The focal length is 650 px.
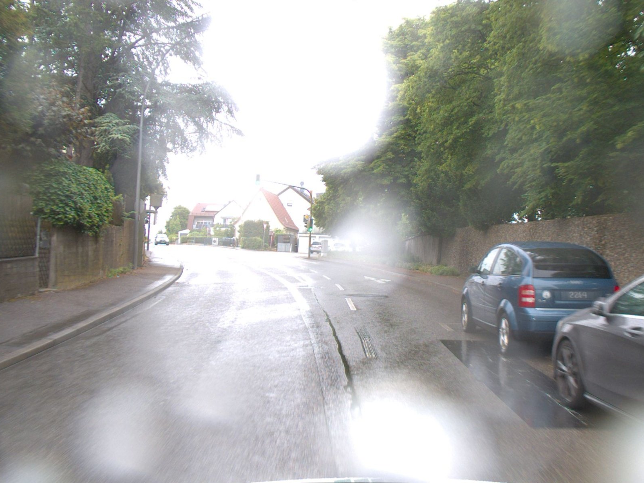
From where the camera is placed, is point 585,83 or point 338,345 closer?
point 338,345

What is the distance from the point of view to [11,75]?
1040cm

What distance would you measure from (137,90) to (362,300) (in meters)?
15.4

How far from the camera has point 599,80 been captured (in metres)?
12.7

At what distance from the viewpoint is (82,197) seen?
1703cm

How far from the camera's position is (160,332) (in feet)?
35.7

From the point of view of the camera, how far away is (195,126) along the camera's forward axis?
30250 millimetres

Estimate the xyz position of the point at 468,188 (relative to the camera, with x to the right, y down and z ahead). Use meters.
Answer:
(6.01, -2.09, 26.47)

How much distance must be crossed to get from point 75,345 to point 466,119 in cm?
1742

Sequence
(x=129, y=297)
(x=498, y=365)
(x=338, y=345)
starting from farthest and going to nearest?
(x=129, y=297), (x=338, y=345), (x=498, y=365)

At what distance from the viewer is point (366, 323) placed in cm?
1214

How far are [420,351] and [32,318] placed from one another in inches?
266

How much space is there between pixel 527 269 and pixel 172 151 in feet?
83.4

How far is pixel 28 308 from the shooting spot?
1243 cm

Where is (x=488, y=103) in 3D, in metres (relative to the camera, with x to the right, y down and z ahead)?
(6.09, -4.82, 23.54)

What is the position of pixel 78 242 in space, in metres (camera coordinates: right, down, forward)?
(-6.52, 0.02, 17.76)

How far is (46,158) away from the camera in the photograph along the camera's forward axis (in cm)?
1656

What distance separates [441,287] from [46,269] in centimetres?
1247

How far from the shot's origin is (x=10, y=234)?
43.6ft

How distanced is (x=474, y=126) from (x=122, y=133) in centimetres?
1393

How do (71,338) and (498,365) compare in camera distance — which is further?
(71,338)

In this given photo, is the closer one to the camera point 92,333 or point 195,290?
point 92,333

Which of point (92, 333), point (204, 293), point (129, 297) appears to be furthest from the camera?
point (204, 293)
